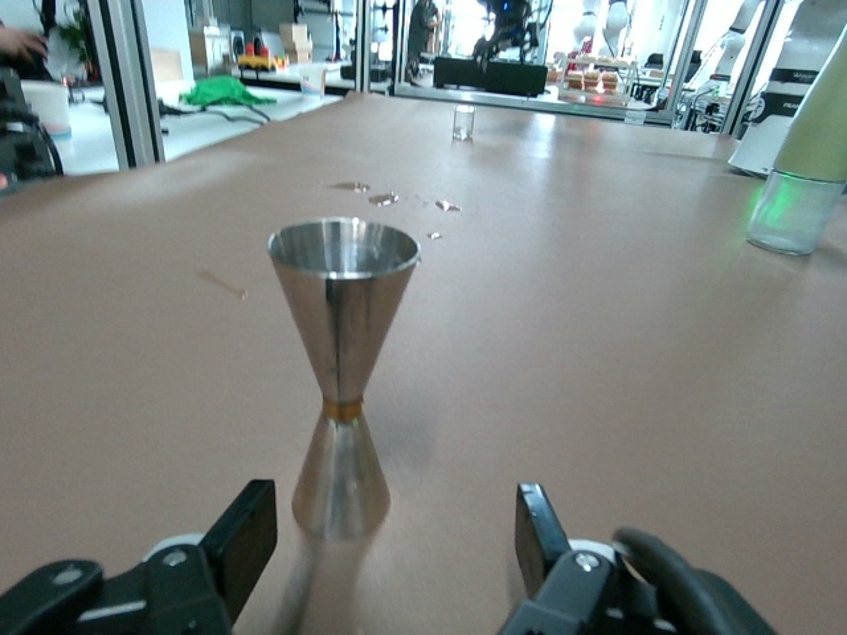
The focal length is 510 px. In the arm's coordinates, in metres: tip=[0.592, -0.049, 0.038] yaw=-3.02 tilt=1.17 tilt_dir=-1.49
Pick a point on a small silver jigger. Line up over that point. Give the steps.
Small silver jigger: at (339, 316)
Spot straight below the gripper: (391, 598)
Gap right in the image ≈ -0.020 m
Gap up in the image ≈ 0.019 m
Image right, in the arm's axes = (cos(yaw), sin(yaw)) = (cos(-3.02), sin(-3.02)) = (-0.993, -0.121)
Image up, in the arm's axes = (-sin(yaw), cos(yaw)) = (0.121, -0.993)
Move = gap right · image right + gap up · image up = -0.020 · (-0.993, -0.121) + 0.019 · (0.121, -0.993) = (0.022, -0.016) m
Target = tip + move = (0.592, -0.049) + (0.022, -0.016) = (0.614, -0.065) m
Length of the move = √(0.022² + (-0.016)²) = 0.027 m
Already lined up (within 0.02 m)? 0.027 ≥ 0.02, so no
